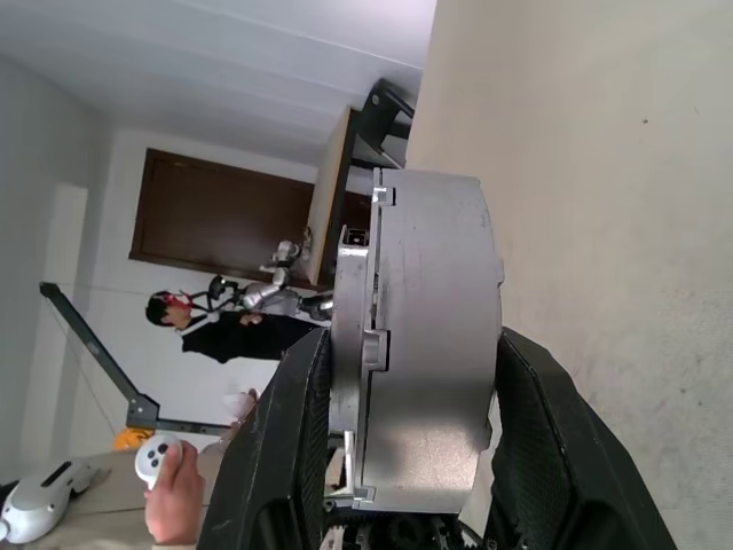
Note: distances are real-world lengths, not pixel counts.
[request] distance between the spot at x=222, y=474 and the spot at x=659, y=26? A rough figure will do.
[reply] 0.30 m
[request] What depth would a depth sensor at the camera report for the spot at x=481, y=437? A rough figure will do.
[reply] 0.09 m
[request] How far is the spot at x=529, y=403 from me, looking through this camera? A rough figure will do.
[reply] 0.08 m
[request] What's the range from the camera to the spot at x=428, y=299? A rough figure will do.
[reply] 0.09 m
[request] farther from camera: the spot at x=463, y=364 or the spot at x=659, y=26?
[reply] the spot at x=659, y=26
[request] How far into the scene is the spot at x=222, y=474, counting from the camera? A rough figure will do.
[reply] 0.07 m
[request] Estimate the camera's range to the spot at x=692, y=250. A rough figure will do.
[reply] 0.20 m
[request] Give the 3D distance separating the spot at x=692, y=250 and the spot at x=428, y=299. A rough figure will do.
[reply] 0.18 m
